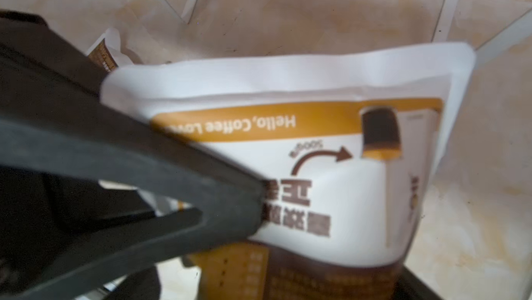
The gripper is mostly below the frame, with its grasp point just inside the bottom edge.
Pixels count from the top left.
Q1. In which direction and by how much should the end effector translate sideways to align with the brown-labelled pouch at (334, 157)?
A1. right 17 mm

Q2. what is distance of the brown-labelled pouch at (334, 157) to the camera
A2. around 68 mm

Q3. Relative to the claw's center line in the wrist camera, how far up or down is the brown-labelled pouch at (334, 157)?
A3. up 53 mm

